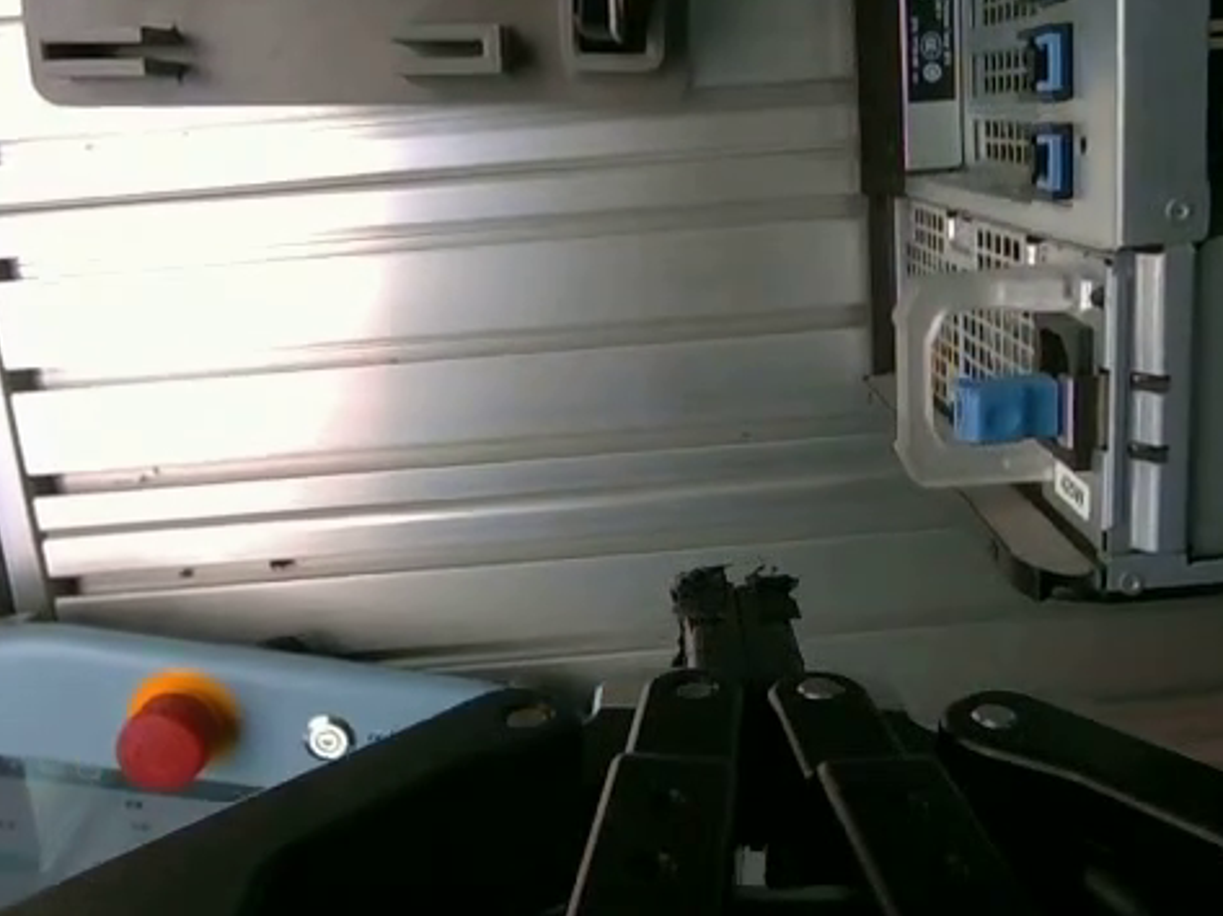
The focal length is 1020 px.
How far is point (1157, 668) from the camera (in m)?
0.391
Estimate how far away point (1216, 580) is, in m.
0.203
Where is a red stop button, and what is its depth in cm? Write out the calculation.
Pixel: (171, 738)
Edge pixels: (137, 710), (199, 773)
Apparent span = √((199 − 137)² + (773 − 710)²) = 88 px
Physical span ≈ 2.9 cm
Depth = focal length × physical span ÷ apparent span = 1020 × 2.9 ÷ 88 = 33.6 cm
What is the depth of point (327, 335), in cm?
36.1
